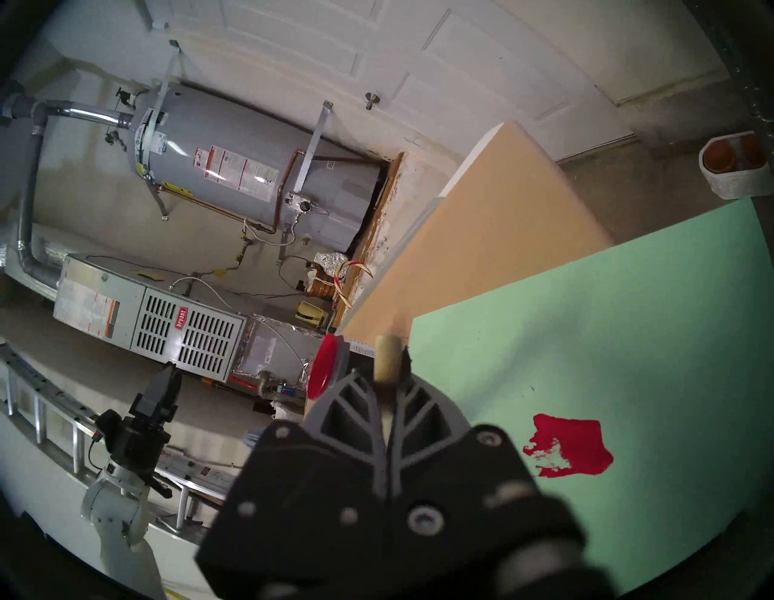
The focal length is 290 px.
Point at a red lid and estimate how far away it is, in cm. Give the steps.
Position in the image: (323, 363)
Edge pixels: (313, 399), (332, 334)
Apparent span = √((332 − 313)² + (399 − 334)²) = 68 px
True span ≈ 6.6 cm
Depth = focal length × true span ÷ apparent span = 290 × 6.6 ÷ 68 = 28.1 cm
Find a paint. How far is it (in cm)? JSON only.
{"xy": [565, 446], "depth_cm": 12.2}
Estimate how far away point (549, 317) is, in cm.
15.9
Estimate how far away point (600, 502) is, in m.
0.096
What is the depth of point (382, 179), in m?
1.812
